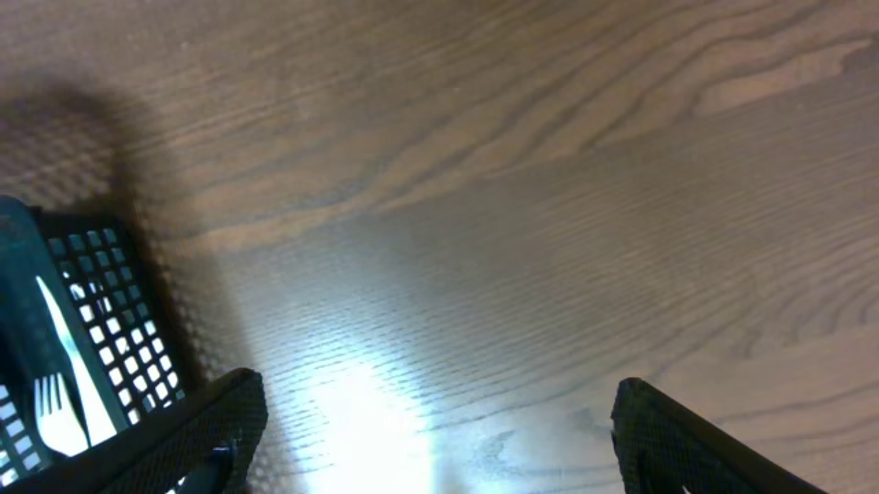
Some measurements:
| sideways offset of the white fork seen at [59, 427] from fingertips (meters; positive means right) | -0.252 |
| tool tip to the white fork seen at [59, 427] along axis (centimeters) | 14.4 |
